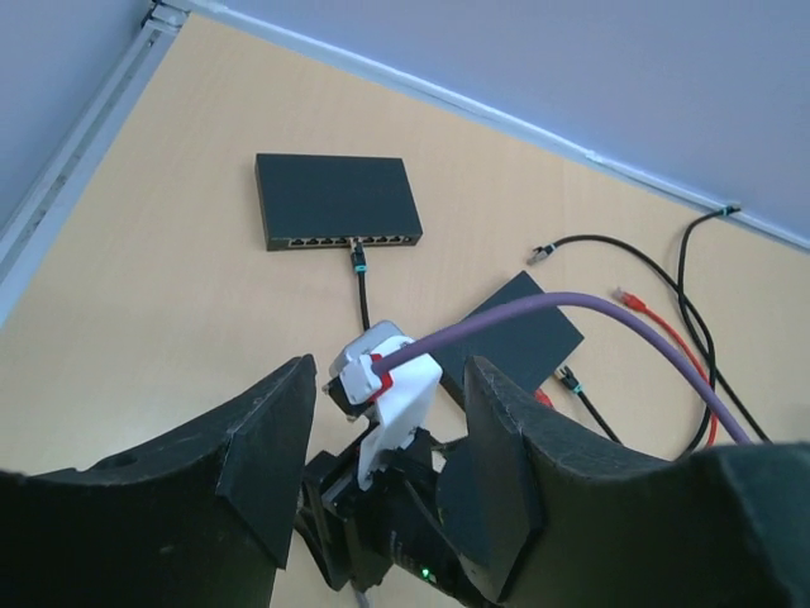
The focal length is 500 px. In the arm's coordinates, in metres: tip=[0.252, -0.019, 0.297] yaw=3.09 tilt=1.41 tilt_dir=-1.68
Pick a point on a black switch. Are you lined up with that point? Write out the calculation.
Black switch: at (337, 202)
Going straight down, the gripper lands at: (284, 500)
Offset right in the image ≈ 0.018 m
Offset up in the image ≈ 0.279 m
Image right, in the arm's axes = (cos(yaw), sin(yaw)) = (cos(3.09), sin(3.09)) = (-0.999, 0.052)
Image up, in the arm's axes = (-sin(yaw), cos(yaw)) = (-0.052, -0.999)
Move = offset right × image right + offset up × image up = 0.018 × (-0.999, 0.052) + 0.279 × (-0.052, -0.999) = (-0.032, -0.278) m
New position = tip + move = (0.252, -0.019) + (-0.032, -0.278) = (0.220, -0.297) m
Length of the move = √((-0.032)² + (-0.278)²) = 0.280 m
Lined up (within 0.02 m)? 0.280 ≥ 0.02, so no
